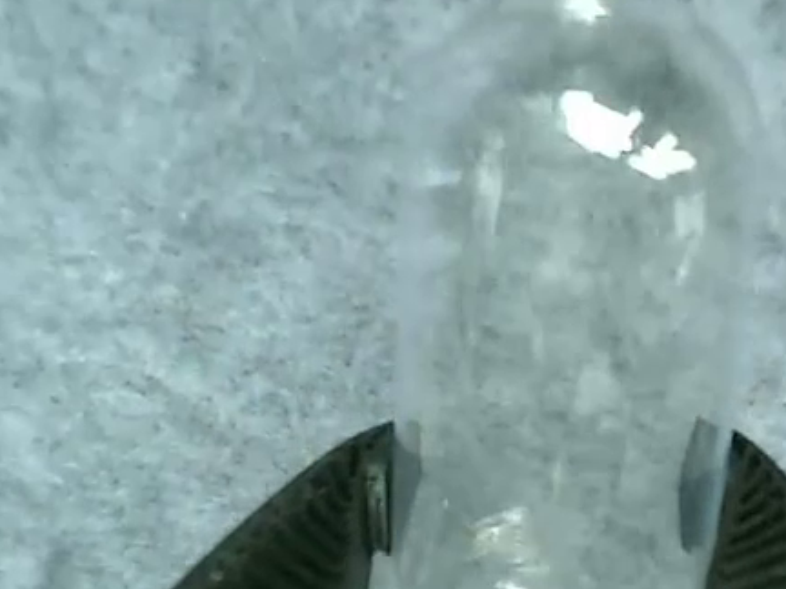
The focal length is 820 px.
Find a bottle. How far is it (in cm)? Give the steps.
Location: (577, 213)
Endpoints: (399, 291), (743, 299)
Span in pixels = √((743 - 399)² + (299 - 291)²) = 344 px
True span ≈ 5.1 cm
Distance from the camera = focal length · true span / span in pixels = 820 · 5.1 / 344 = 12.2 cm
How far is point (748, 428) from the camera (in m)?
0.133
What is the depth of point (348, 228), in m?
0.121
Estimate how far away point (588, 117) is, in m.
0.106
